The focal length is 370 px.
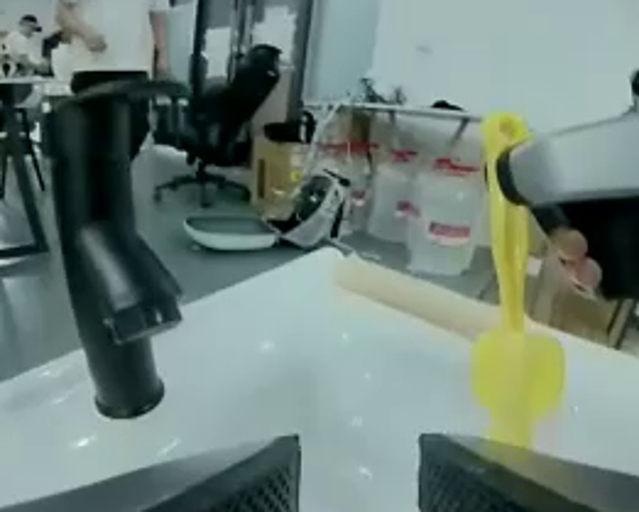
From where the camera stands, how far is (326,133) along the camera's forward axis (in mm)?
2142

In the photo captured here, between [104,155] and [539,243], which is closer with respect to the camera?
[104,155]

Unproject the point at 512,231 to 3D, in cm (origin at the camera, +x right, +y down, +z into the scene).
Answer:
(7.1, -0.9, 12.5)

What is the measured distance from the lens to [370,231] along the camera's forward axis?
2.192 m

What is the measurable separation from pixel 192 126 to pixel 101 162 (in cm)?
252.5

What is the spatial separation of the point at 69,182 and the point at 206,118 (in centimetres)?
241.8

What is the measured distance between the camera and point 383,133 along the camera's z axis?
7.876 feet

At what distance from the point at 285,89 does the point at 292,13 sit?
749 millimetres

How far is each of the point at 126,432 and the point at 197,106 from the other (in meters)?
2.553

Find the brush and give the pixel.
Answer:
(515, 366)

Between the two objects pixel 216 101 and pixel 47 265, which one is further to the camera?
pixel 216 101

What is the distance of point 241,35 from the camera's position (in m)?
3.606

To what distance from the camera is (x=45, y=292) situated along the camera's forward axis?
49.25 inches

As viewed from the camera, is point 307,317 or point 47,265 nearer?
point 307,317

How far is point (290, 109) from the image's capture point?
11.275ft

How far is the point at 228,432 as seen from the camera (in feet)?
0.734

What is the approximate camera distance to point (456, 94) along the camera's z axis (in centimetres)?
221.8

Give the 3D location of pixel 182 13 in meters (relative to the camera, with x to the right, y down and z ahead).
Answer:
(-1.805, -3.065, 4.177)
